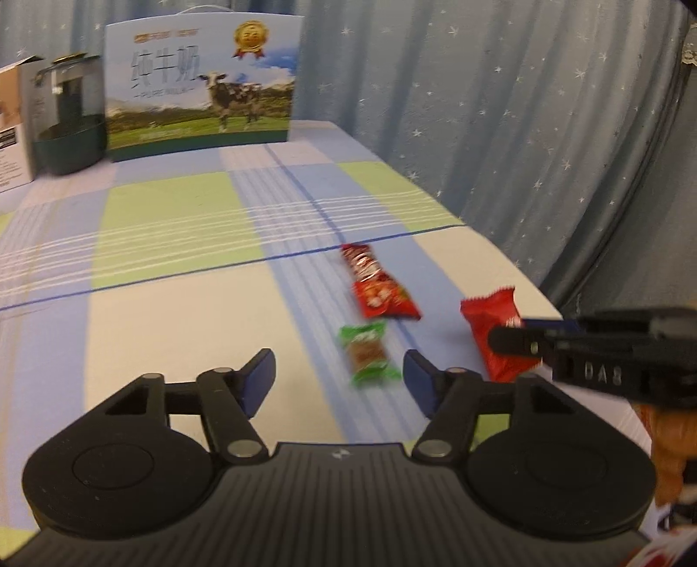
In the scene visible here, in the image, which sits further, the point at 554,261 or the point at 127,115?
the point at 554,261

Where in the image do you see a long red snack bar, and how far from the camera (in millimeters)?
[376, 281], 240 millimeters

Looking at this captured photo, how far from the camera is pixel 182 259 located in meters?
0.24

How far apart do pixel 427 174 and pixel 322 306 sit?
635 millimetres

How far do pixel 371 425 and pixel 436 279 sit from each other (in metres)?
0.15

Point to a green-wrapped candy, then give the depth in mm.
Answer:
[368, 353], 197 mm

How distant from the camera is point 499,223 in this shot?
37.24 inches

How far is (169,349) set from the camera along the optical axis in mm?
180

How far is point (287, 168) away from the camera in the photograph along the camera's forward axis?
0.39 m

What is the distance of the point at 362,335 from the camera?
0.680ft

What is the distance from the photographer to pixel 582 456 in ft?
0.15

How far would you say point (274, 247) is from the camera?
0.27m

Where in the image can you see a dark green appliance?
[70,117]

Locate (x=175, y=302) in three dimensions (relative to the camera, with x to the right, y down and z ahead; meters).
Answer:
(-0.117, 0.018, 0.209)

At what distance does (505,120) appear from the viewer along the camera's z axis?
72.6 centimetres

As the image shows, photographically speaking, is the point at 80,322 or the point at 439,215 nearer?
the point at 80,322

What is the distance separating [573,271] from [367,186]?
1.04m

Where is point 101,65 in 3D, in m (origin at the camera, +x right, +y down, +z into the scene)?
(-0.314, -0.276, 0.269)

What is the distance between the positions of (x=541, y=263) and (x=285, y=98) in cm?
92.3

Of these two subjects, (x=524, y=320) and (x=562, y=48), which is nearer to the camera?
(x=524, y=320)
